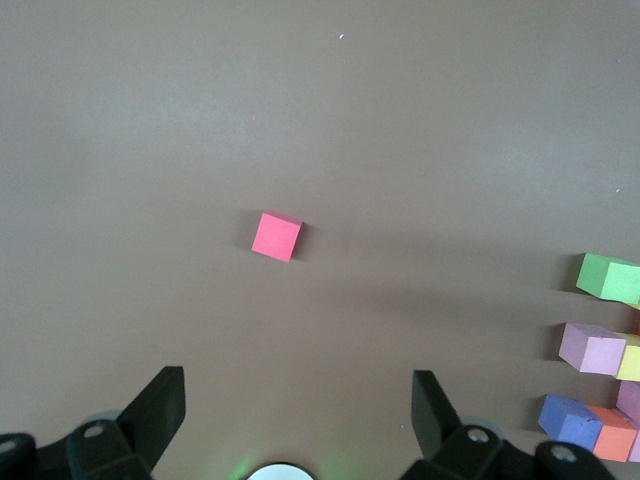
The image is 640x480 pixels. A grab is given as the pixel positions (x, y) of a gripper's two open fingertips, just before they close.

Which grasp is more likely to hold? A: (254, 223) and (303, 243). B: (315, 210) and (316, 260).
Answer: A

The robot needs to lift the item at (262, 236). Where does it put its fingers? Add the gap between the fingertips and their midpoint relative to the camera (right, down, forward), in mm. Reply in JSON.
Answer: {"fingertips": [[254, 226], [302, 242]], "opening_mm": 79, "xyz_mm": [-70, -16, 610]}

